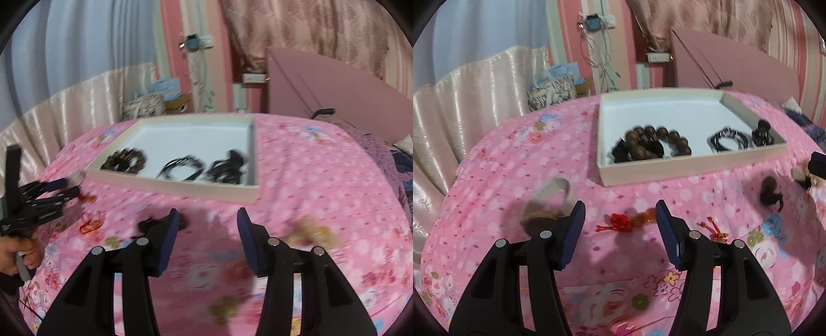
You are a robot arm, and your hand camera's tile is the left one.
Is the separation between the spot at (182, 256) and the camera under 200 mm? Yes
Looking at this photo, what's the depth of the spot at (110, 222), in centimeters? 19.8 cm
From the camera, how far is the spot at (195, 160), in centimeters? 27.4 cm
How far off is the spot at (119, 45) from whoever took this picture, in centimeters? 53.8 cm
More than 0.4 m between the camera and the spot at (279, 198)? No
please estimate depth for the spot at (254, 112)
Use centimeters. 107.1 cm
